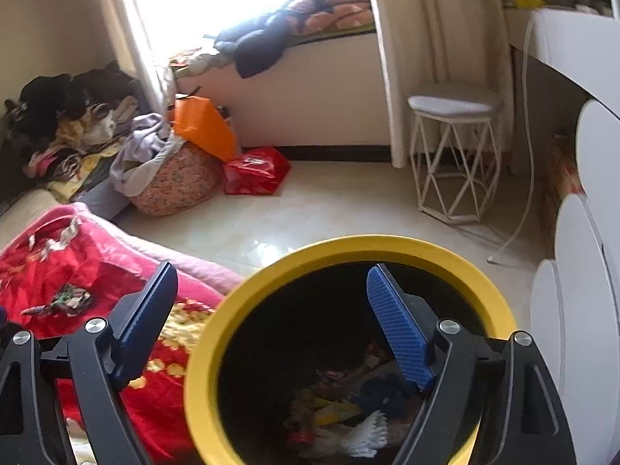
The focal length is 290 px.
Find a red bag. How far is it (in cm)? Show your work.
Pixel: (257, 171)
Endpoints: (224, 170), (289, 170)
Apparent size = 289 - 224 = 65 px
Actual size: about 35.4 cm
Distance from the camera = focal length * actual size / apparent size = 290 * 35.4 / 65 = 157.9 cm
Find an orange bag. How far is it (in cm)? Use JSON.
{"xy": [198, 121], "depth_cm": 145.0}
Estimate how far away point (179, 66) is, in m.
1.725
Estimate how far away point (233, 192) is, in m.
1.560
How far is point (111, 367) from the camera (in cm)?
6.0
